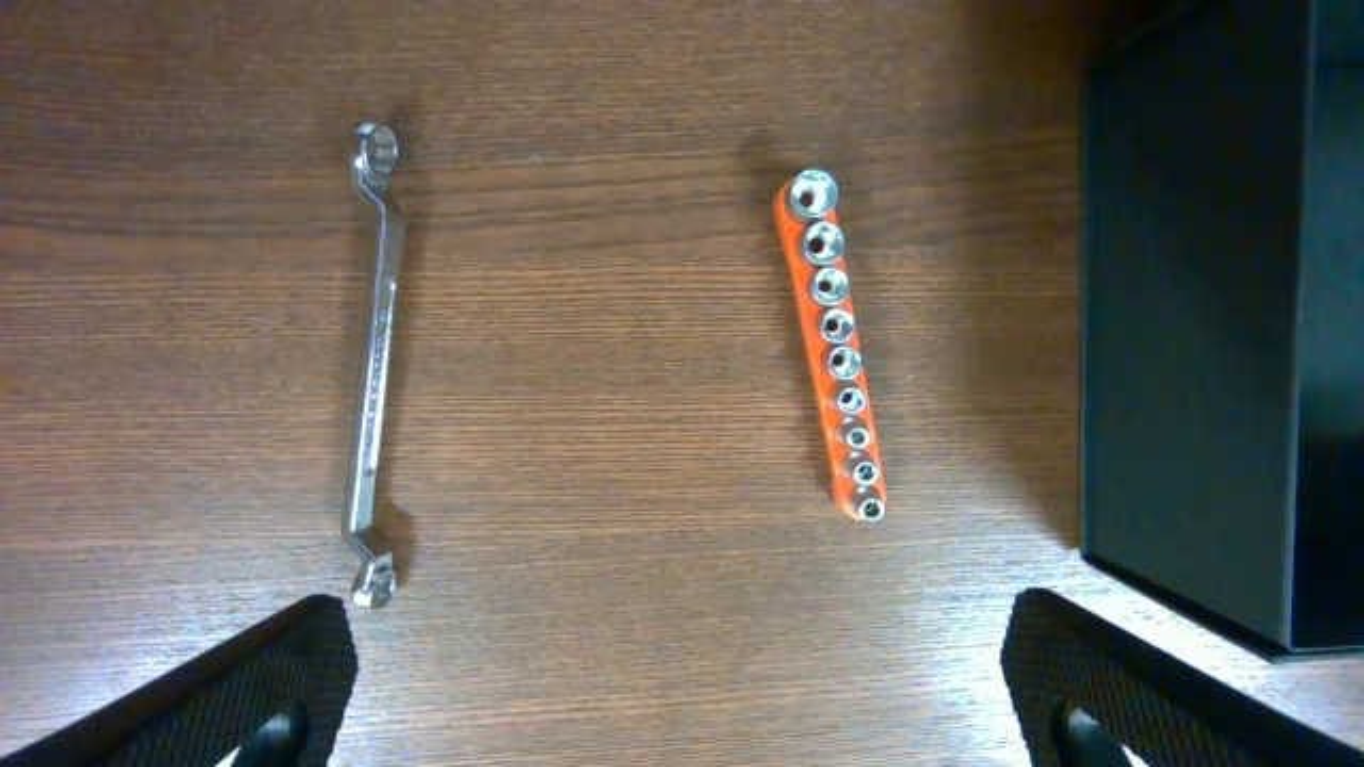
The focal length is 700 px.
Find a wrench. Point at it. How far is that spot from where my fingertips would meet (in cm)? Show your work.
Where the fingertips would meet: pixel (676, 630), depth ~ 9.5 cm
Wrench: pixel (376, 156), depth ~ 22.7 cm
Ahead = object depth - fingertip depth = 22.7 - 9.5 = 13.2 cm
Right of the fingertips ~ -10.1 cm
Down from the fingertips ~ -10.9 cm
Straight-line distance = sqrt(ahead**2 + right**2 + down**2) = sqrt(13.2**2 + (-10.1)**2 + (-10.9)**2) = 19.9 cm
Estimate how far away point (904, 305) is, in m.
0.249
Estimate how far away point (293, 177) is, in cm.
23.5
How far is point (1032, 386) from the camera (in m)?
0.254
